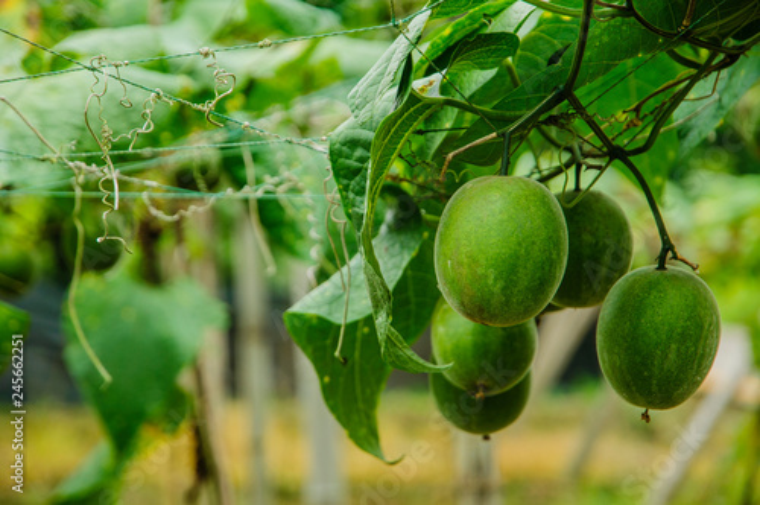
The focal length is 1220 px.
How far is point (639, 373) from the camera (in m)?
0.517
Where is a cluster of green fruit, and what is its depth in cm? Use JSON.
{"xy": [546, 274], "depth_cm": 48.5}
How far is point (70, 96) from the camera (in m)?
0.687
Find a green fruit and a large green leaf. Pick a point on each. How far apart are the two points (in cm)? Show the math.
Green fruit: pixel (500, 250), depth ≈ 48.4 cm
Large green leaf: pixel (371, 265), depth ≈ 46.3 cm
Gap in the image plane ≈ 5.1 cm
Depth gap = 48.4 - 46.3 = 2.1 cm
Distance = sqrt(gap in the image plane^2 + depth gap^2) = sqrt(5.1^2 + 2.1^2) = 5.5 cm
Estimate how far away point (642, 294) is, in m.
0.520
